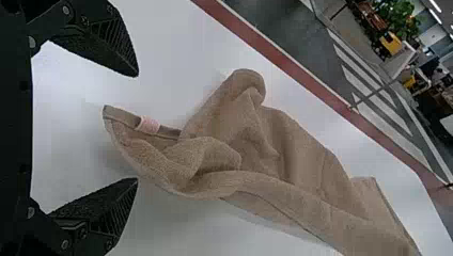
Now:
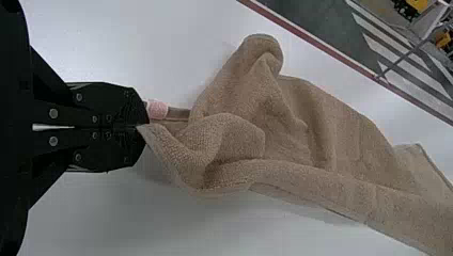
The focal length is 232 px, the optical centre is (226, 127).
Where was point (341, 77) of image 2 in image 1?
[315, 110]
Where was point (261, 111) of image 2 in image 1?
[240, 137]
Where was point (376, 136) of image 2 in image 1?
[337, 168]
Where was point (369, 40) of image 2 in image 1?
[346, 72]
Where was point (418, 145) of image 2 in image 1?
[373, 178]
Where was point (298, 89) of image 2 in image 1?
[275, 119]
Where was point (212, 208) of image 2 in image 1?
[191, 220]
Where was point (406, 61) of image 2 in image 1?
[377, 96]
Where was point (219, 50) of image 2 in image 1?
[211, 76]
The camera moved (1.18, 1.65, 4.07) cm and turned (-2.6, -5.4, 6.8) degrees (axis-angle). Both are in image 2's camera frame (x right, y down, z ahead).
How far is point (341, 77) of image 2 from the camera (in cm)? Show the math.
Match in image 1: (315, 110)
Lens distortion: small
With the camera's turn undone = (315, 110) rotated by (2.6, 5.4, -6.8) degrees = (338, 86)
Parallax in y = 86 - 77 = 9 px, too small to triangulate
Depth ≈ 54.4 cm
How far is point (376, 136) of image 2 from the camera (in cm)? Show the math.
Match in image 1: (337, 168)
Lens distortion: small
With the camera's turn undone = (337, 168) rotated by (2.6, 5.4, -6.8) degrees = (368, 144)
Parallax in x = 368 - 376 = -8 px, too small to triangulate
Depth ≈ 38.4 cm
